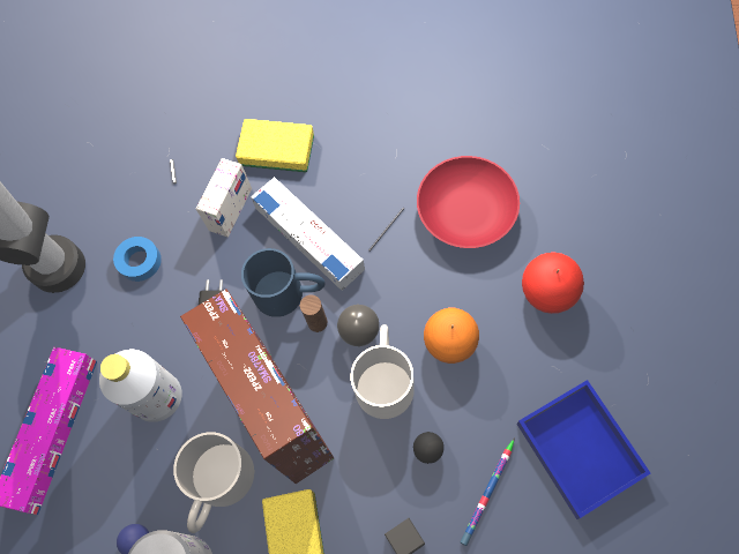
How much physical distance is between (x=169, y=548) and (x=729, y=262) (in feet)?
2.709

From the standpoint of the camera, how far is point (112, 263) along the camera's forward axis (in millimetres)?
1136

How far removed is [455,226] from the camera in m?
1.119

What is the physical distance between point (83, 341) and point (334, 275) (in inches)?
14.11

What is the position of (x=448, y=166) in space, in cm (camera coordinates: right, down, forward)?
(11.6, -16.2, 113.4)

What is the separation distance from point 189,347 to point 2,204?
0.977 ft

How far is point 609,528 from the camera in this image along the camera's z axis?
95.8 cm

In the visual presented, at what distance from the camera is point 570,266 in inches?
39.92

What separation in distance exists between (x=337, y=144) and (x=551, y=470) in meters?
0.568

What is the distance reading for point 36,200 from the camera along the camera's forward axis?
1183 mm

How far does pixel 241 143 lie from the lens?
116.5 centimetres

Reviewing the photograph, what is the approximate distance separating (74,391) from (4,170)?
0.390 m

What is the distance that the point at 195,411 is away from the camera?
1049 millimetres

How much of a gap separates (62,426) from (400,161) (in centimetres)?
59.2

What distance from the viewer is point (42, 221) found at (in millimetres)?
1027

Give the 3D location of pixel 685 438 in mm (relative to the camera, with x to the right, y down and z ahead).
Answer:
(412, 210, 992)

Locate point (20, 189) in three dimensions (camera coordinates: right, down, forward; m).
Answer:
(-0.520, -0.130, 1.191)

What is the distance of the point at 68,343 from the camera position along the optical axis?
43.15 inches
